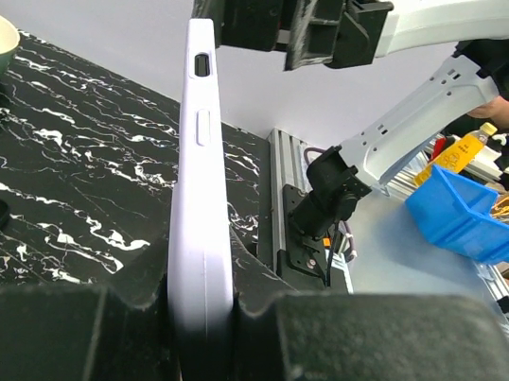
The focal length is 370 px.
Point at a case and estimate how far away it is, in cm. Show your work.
Location: (201, 180)
Edge pixels: (171, 211), (227, 211)
Span in the image = 227 − 171 = 56 px
Physical span ≈ 1.3 cm
Depth = focal length × physical span ÷ span in the image = 370 × 1.3 ÷ 56 = 8.6 cm
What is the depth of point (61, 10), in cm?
75.3
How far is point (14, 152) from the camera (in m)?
0.491
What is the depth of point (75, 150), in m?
0.543
